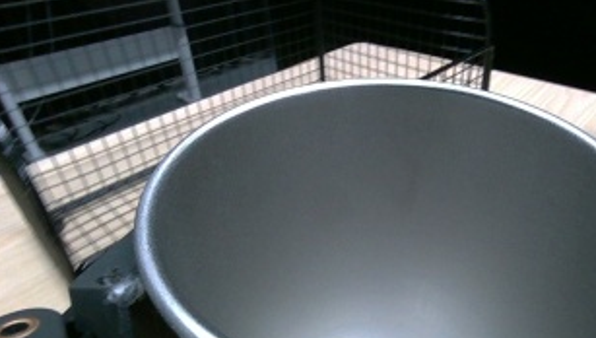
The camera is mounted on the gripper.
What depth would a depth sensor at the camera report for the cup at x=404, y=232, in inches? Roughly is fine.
It's 4 inches away.
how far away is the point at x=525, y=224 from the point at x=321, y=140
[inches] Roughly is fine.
It's about 2 inches.
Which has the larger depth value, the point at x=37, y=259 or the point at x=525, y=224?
The point at x=37, y=259 is further.
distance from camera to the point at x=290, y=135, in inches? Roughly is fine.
Roughly 4 inches.
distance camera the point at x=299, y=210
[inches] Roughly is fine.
Around 4 inches.
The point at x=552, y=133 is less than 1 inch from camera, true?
No
